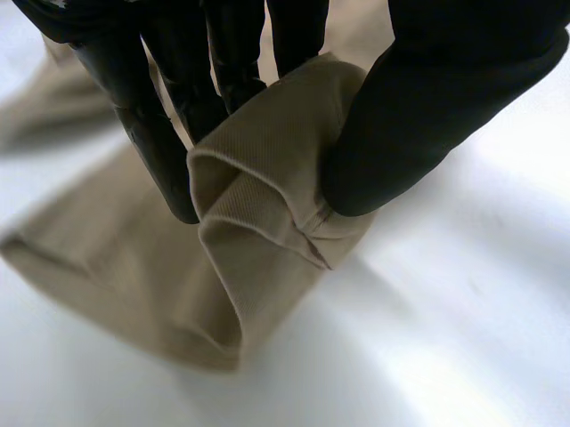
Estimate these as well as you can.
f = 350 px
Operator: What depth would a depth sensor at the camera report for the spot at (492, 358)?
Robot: Approximately 20.4 cm.
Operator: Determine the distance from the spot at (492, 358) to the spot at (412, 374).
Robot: Looks like 4.8 cm.
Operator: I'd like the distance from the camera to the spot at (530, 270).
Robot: 22.1 cm, roughly.
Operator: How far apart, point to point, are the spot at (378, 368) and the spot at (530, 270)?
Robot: Straight line: 11.7 cm.
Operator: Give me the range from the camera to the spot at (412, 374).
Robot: It's 20.4 cm away.
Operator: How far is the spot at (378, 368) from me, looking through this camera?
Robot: 20.8 cm.
